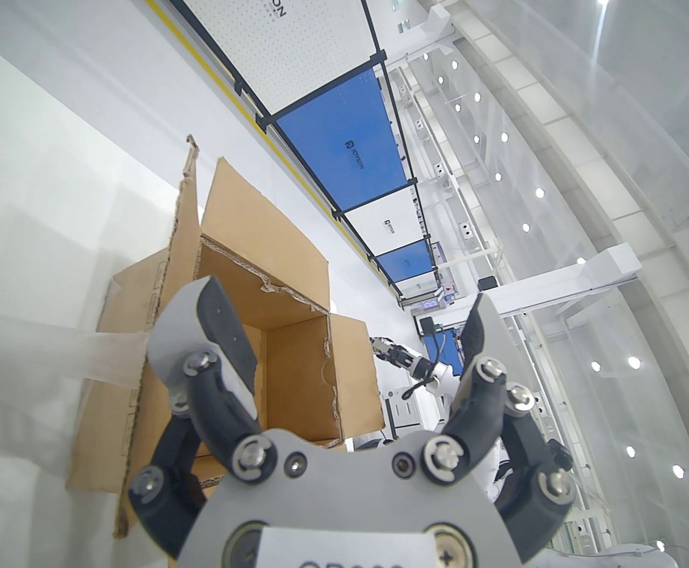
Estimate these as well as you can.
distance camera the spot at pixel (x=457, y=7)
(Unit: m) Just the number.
7.60
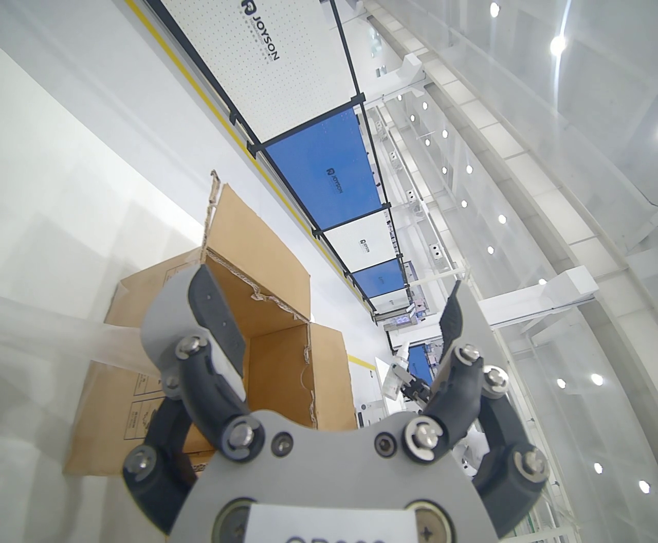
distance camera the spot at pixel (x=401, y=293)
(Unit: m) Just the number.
5.66
